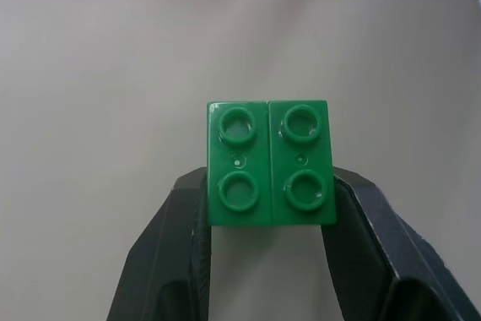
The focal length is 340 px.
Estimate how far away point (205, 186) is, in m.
0.087
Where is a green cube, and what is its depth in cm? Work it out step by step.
Location: (239, 159)
Endpoints: (238, 102), (239, 224)
Size in the image = sqrt((239 - 238)**2 + (224 - 102)**2) = 122 px
Real size ~ 3.2 cm
Depth = focal length * real size / size in the image = 340 * 3.2 / 122 = 8.9 cm
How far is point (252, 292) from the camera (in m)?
0.089
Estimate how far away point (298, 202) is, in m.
0.079
